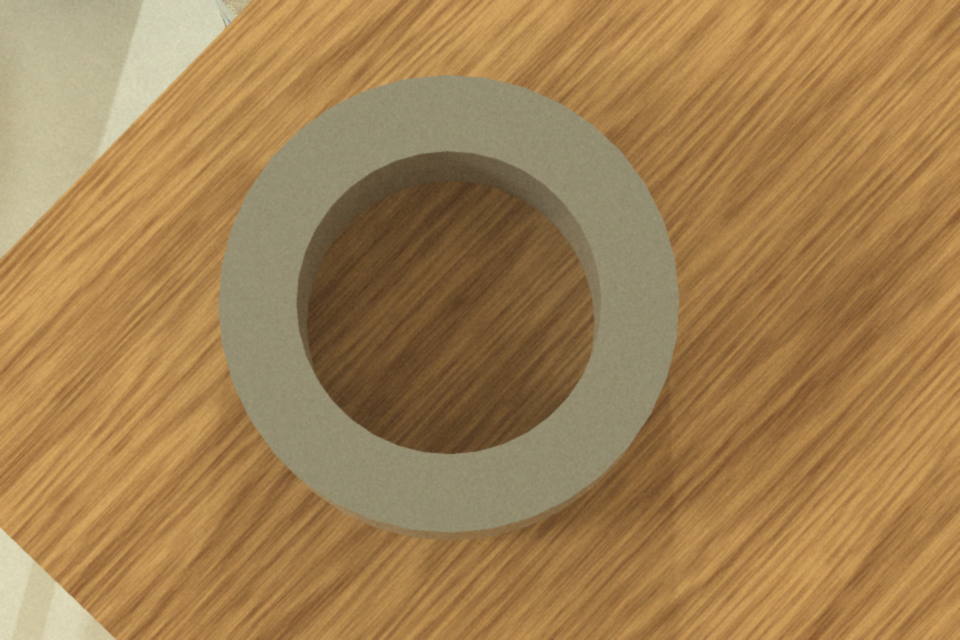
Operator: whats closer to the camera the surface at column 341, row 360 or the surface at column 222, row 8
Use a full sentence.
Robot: Of the surface at column 341, row 360 and the surface at column 222, row 8, nearest the camera position is the surface at column 341, row 360.
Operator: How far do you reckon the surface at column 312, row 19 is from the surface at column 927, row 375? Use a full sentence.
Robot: The actual distance between the surface at column 312, row 19 and the surface at column 927, row 375 is close to 18.9 cm.
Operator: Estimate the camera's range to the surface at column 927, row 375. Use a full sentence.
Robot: In this image, the depth of the surface at column 927, row 375 is roughly 82.6 cm.
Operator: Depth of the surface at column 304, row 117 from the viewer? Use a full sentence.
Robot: In this image, the depth of the surface at column 304, row 117 is roughly 83.4 cm.
